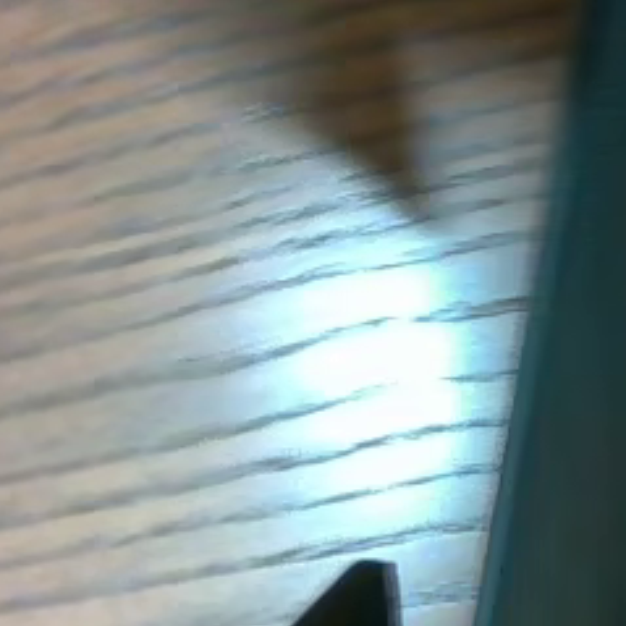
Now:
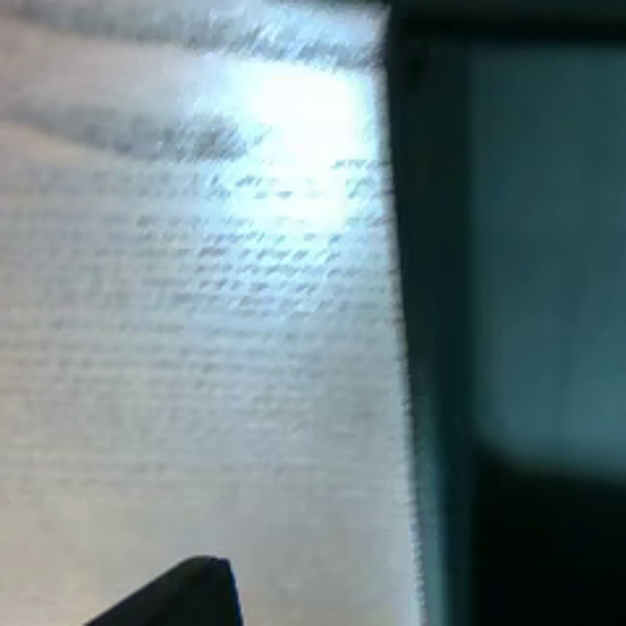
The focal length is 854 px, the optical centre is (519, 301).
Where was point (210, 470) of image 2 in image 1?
out of view
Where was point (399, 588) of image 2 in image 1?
out of view
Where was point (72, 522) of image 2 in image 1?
out of view
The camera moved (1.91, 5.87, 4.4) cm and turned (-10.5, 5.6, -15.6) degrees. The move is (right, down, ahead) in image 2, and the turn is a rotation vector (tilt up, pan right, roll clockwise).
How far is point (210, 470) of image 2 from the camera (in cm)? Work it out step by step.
Match in image 1: out of view, so can't triangulate
Depth by eye ≈ 18.5 cm
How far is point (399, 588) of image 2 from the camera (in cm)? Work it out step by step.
Match in image 1: out of view, so can't triangulate
Depth by eye ≈ 21.2 cm
